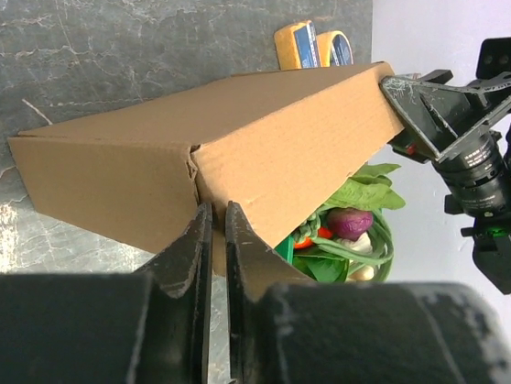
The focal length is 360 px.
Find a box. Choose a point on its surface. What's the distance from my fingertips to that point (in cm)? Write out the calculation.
Where the fingertips would meet: pixel (217, 212), depth: about 14.9 cm
Box: pixel (269, 141), depth: about 17.8 cm
Ahead = object depth - fingertip depth = 17.8 - 14.9 = 2.9 cm
Right of the fingertips: about 2.5 cm
Down from the fingertips: about -3.1 cm
Total distance = sqrt(ahead^2 + right^2 + down^2) = sqrt(2.9^2 + 2.5^2 + (-3.1)^2) = 4.9 cm
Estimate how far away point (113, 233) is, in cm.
21.0
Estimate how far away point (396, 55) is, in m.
0.834
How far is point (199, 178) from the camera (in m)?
0.145
